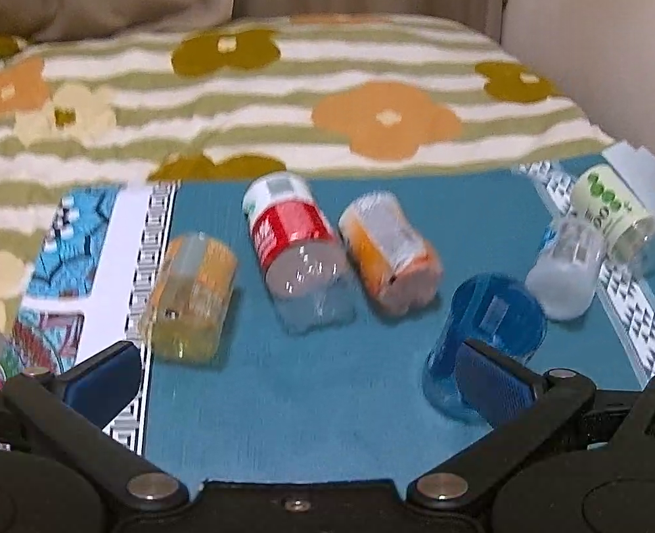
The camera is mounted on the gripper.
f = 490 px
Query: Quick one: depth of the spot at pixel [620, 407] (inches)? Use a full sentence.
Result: The spot at pixel [620, 407] appears at a camera distance of 3.5 inches.
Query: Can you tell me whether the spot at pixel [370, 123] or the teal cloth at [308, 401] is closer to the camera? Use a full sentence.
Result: Between the spot at pixel [370, 123] and the teal cloth at [308, 401], the lens is nearest to the teal cloth at [308, 401].
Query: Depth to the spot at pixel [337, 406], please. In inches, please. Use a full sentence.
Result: The distance from the camera to the spot at pixel [337, 406] is 13.0 inches.
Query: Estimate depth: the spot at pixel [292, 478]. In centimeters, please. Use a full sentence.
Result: The range from the camera to the spot at pixel [292, 478] is 29.5 centimeters.
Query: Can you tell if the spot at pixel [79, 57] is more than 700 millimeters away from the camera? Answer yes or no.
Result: yes
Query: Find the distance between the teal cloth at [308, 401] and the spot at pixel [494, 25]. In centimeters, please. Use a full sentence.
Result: Between the teal cloth at [308, 401] and the spot at pixel [494, 25], the distance is 145.4 centimeters.
